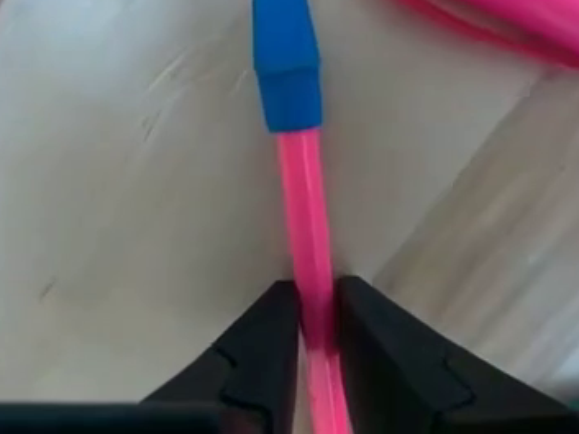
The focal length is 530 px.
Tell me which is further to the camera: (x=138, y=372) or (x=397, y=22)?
(x=138, y=372)

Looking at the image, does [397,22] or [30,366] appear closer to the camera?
[397,22]

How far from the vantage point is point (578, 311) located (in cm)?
10.3

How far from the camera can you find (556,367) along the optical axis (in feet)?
0.350

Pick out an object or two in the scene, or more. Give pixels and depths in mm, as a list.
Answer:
- pink highlighter (563, 12): 82 mm
- blue cap (287, 53): 83 mm

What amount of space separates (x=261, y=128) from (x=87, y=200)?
0.111 feet

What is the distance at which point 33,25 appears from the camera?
85mm

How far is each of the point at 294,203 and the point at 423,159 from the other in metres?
0.023

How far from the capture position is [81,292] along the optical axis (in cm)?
9.8

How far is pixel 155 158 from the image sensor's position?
9.2cm

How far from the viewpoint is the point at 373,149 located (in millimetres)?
90

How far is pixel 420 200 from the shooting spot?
0.095 metres

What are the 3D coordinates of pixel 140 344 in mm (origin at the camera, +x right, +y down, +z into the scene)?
(-29, 25, 102)

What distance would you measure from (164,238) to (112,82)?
0.094 feet

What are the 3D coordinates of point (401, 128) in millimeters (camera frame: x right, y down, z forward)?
(18, -15, 89)

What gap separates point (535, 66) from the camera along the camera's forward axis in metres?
0.085

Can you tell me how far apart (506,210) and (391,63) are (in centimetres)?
3.5
